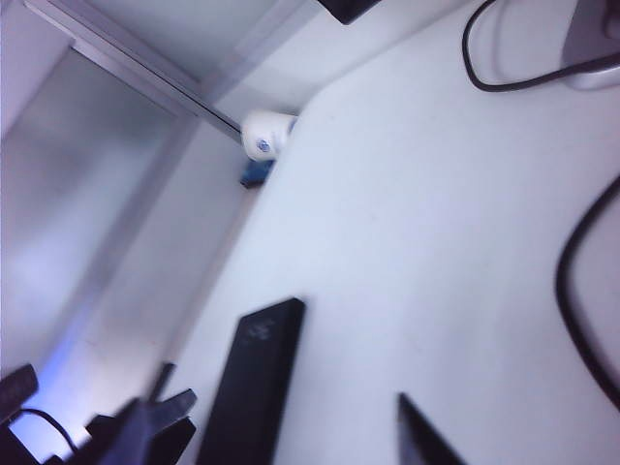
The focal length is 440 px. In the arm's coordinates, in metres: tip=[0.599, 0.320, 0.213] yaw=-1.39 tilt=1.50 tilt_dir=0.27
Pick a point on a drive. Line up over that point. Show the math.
Drive: pixel (254, 383)
Where the gripper would land: below the picture
Gap right in the picture ≈ -0.162 m
Gap up in the picture ≈ 0.123 m
Picture right, in the arm's axes = (cos(yaw), sin(yaw)) = (cos(-1.39), sin(-1.39)) = (0.180, -0.984)
Picture up, in the arm's axes = (-sin(yaw), cos(yaw)) = (0.984, 0.180)
Move = gap right · picture right + gap up · picture up = -0.162 · (0.180, -0.984) + 0.123 · (0.984, 0.180) = (0.092, 0.182) m
New position = tip + move = (0.599, 0.320) + (0.092, 0.182) = (0.691, 0.502) m
Distance to move = √(0.092² + 0.182²) = 0.204 m
Lined up already (within 0.02 m)? 0.204 ≥ 0.02, so no
